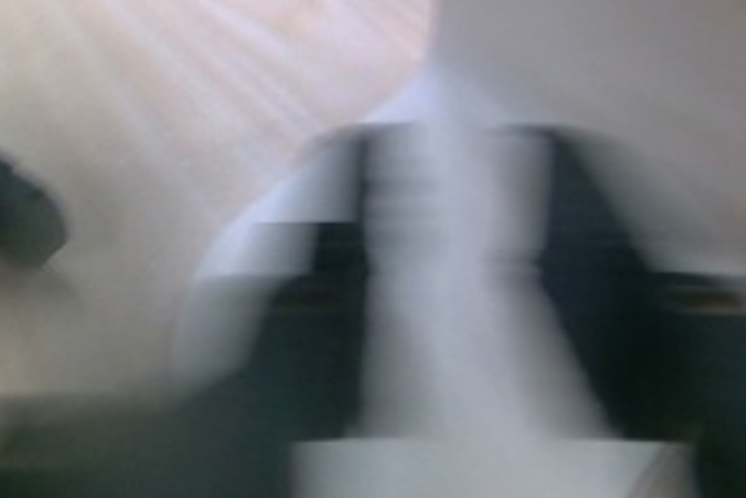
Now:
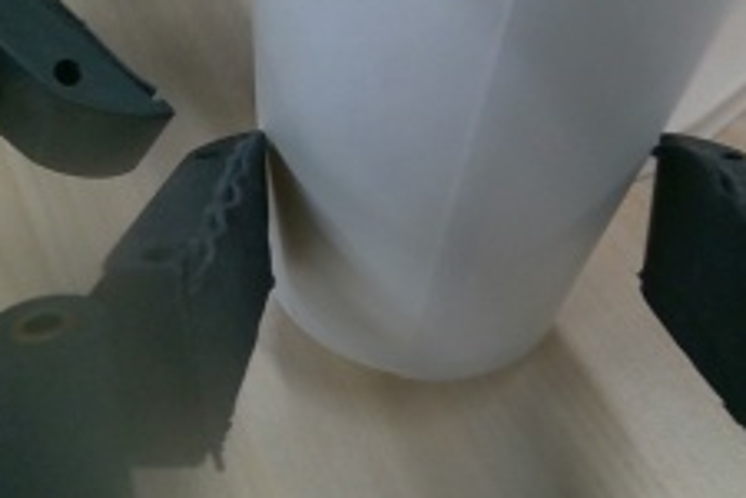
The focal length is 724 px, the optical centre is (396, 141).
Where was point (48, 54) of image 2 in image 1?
moved
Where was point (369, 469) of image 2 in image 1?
out of view
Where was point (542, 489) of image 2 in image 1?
out of view
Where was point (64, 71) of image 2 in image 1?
moved
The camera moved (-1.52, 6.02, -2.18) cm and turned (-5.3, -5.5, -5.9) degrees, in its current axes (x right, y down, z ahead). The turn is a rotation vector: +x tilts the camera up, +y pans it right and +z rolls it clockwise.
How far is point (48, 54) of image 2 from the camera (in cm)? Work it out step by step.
Same point in image 1: it moved, so can't triangulate
Depth ≈ 8.1 cm
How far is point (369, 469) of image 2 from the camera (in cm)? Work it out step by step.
Same point in image 1: out of view, so can't triangulate
Depth ≈ 12.1 cm
